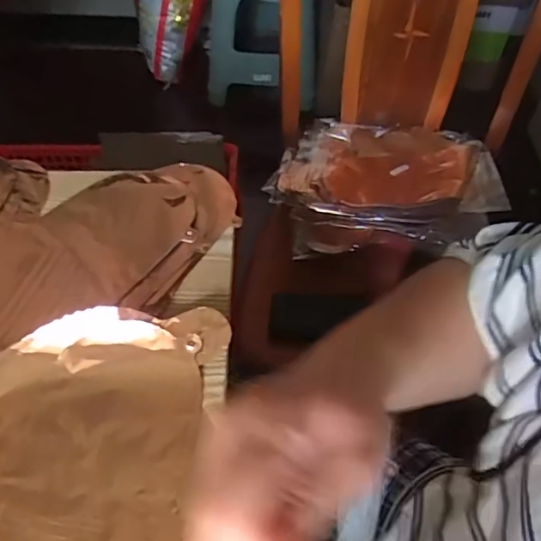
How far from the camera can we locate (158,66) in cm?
212.3

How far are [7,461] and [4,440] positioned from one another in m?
0.02

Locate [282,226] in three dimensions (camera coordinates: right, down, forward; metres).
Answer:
(0.020, -0.071, 0.861)

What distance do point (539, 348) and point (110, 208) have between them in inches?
15.00

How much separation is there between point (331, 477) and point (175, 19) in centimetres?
214.6

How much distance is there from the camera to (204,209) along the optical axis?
19.76 inches

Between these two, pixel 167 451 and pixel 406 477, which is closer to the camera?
pixel 167 451

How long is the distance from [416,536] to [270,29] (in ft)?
6.74

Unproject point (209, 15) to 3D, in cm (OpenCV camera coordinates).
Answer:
(-26.0, -107.7, 226.1)

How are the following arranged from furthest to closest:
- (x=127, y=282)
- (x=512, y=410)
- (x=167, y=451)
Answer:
(x=127, y=282) → (x=167, y=451) → (x=512, y=410)

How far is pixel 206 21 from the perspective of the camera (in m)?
2.28

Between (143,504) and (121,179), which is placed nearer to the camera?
(143,504)

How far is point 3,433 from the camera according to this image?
36.6 cm

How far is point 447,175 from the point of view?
0.89 meters

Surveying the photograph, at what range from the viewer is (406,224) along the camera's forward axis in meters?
0.83

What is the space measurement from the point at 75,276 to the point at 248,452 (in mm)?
312

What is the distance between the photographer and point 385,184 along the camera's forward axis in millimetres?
880

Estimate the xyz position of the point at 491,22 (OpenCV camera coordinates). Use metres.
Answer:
(0.915, -1.026, 2.213)

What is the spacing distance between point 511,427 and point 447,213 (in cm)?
54.9

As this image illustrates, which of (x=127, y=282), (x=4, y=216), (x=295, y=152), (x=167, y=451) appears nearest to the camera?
(x=167, y=451)

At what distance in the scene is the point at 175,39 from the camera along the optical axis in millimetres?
2087

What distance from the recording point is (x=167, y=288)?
1.454 ft

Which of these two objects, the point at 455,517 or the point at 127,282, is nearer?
the point at 455,517
